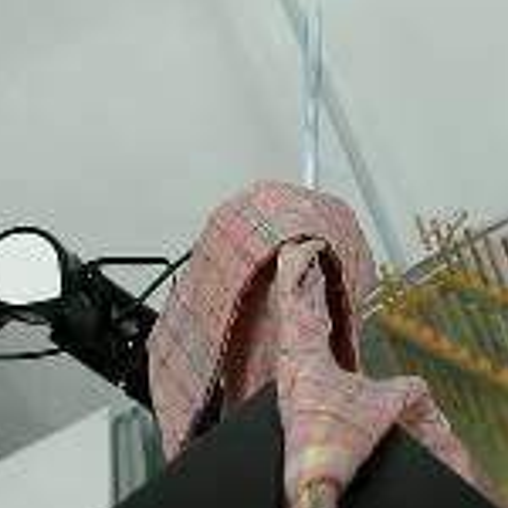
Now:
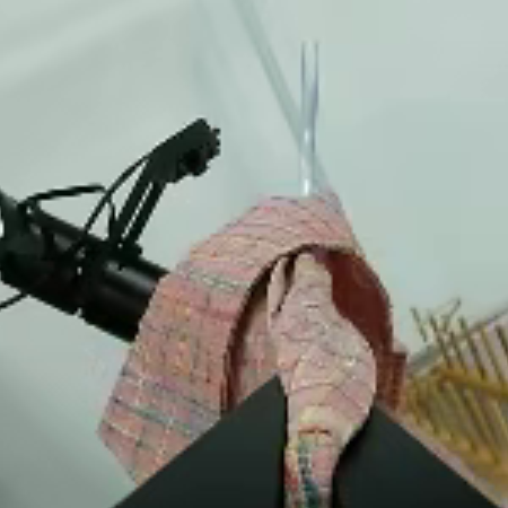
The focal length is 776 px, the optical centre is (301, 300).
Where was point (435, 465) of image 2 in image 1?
on the gripper
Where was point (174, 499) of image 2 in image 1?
on the gripper
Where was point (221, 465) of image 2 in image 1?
on the gripper
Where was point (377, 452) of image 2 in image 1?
on the gripper
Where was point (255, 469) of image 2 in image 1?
on the gripper
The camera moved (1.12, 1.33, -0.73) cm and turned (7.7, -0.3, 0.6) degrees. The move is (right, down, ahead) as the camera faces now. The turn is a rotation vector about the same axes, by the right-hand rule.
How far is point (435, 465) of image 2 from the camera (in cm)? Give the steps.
Same point in image 1: it moves with the camera, so can't triangulate
Estimated depth: about 11.1 cm
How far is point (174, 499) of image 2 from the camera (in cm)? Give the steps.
Same point in image 1: it moves with the camera, so can't triangulate
Estimated depth: about 11.0 cm
